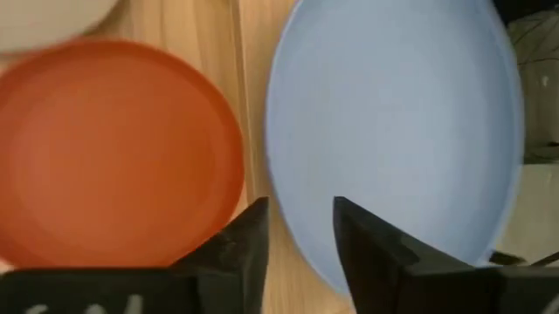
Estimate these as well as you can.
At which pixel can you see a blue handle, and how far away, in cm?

There isn't a blue handle in this view.

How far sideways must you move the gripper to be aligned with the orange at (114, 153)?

Lining my fingers up with the orange at (114, 153) takes a sideways move of 15.0 centimetres left.

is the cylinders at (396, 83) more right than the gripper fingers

The camera can't see the cylinders from here.

